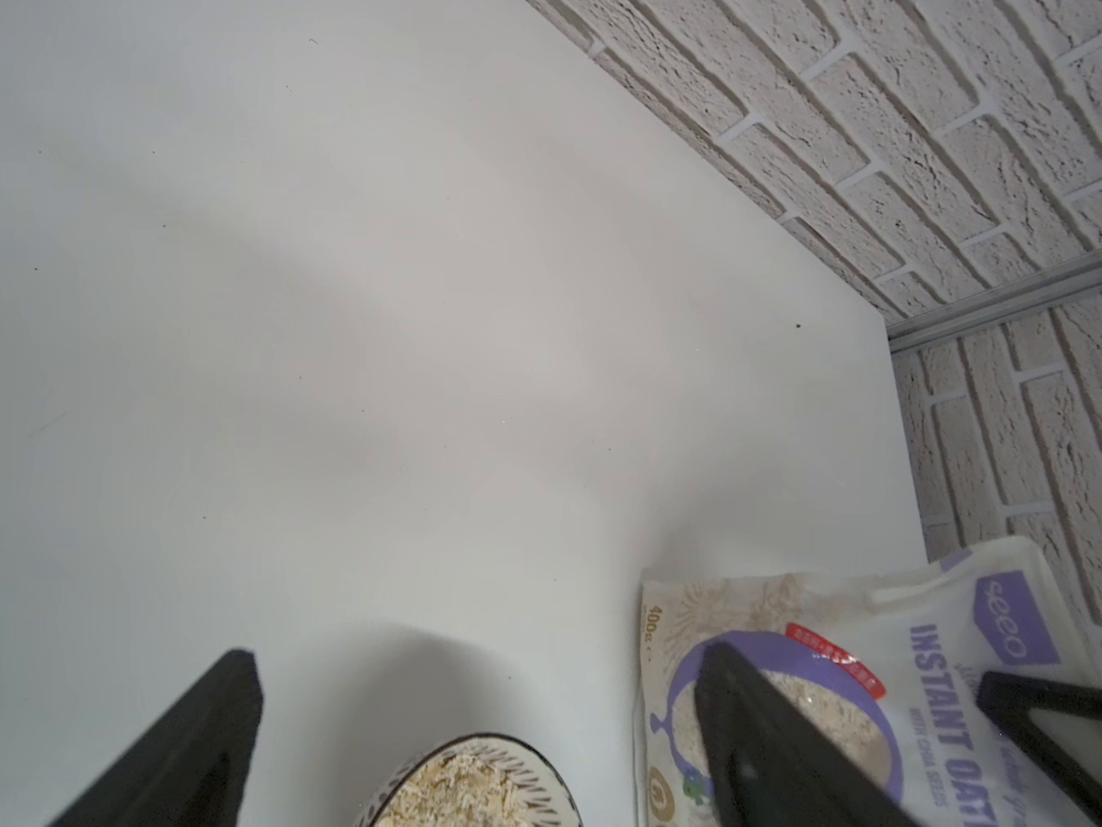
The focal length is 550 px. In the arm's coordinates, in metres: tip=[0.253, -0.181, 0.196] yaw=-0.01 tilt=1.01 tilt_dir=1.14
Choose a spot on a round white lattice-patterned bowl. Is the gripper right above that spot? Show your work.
Round white lattice-patterned bowl: at (542, 791)
Where the gripper would land: (250, 629)
Gap right in the picture ≈ 0.119 m
Gap up in the picture ≈ -0.060 m
Picture right, in the arm's axes = (cos(yaw), sin(yaw)) = (cos(-0.01), sin(-0.01)) = (1.000, -0.010)
Picture up, in the arm's axes = (-sin(yaw), cos(yaw)) = (0.010, 1.000)
Move = gap right * picture right + gap up * picture up = 0.119 * (1.000, -0.010) + (-0.060) * (0.010, 1.000) = (0.118, -0.061) m
Target = tip + move = (0.253, -0.181) + (0.118, -0.061) = (0.371, -0.242) m
Distance to move = sqrt(0.118^2 + (-0.061)^2) = 0.133 m
Lined up (within 0.02 m)? 0.133 >= 0.02, so no
